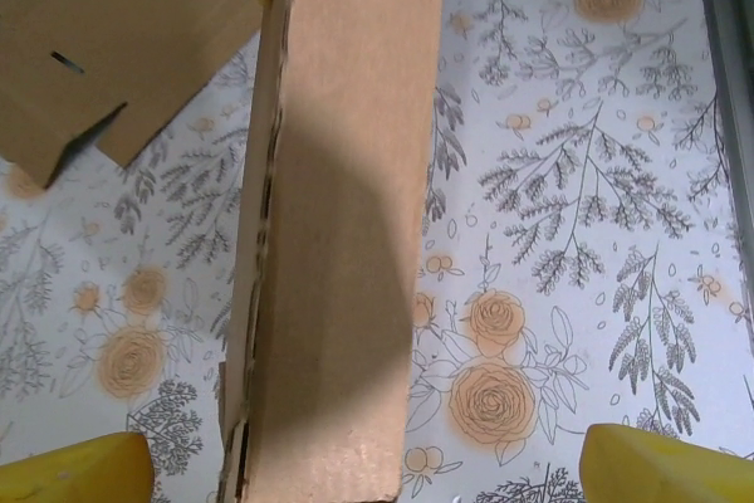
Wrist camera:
Q: To point directly at the cardboard at [88, 50], which way does the arm need to shift in the wrist camera view, upward or downward?
A: Up.
Q: Which horizontal and vertical shift centers the end effector on the paper box at [314, 390] (cm)?
A: 1.0 cm left, 0.9 cm up.
Q: What's the along-axis gap between the gripper tips and the paper box at [314, 390] (cm)?
A: 0.7 cm.
Q: The cardboard at [88, 50], left or right of the fingertips, and how much (cm)?
A: 20.5 cm left.
